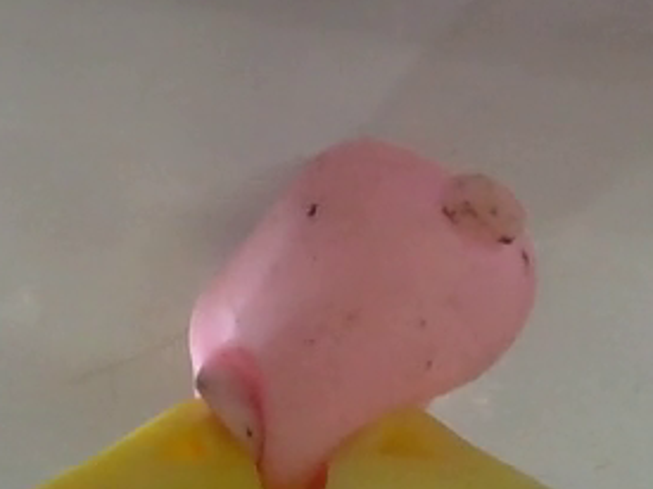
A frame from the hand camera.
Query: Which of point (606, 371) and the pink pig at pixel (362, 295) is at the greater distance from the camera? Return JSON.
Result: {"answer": "point (606, 371)"}
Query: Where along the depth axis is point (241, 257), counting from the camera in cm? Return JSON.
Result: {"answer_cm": 10.3}
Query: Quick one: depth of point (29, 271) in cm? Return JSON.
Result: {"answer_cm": 10.7}
